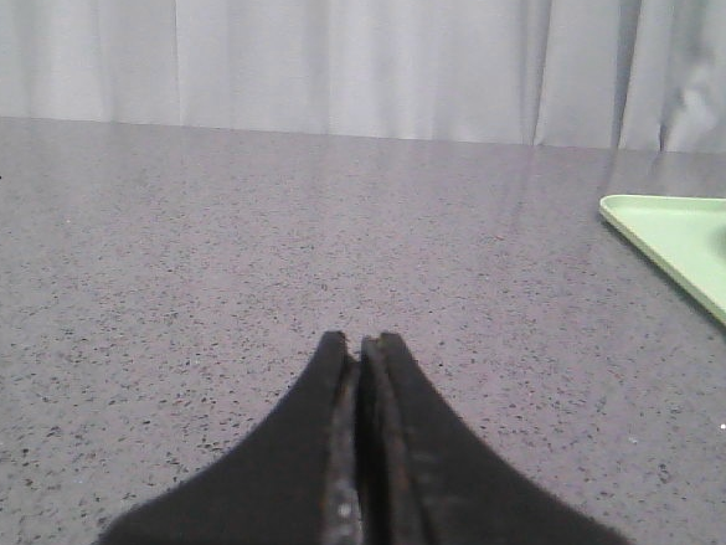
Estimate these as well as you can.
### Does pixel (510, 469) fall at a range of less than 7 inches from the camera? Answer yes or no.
yes

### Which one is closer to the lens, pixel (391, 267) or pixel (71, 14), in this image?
pixel (391, 267)

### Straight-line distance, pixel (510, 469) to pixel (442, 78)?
27.5 inches

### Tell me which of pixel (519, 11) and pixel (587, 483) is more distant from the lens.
pixel (519, 11)

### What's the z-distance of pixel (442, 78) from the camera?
28.4 inches

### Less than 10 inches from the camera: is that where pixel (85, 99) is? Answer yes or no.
no

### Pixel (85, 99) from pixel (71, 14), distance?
3.8 inches

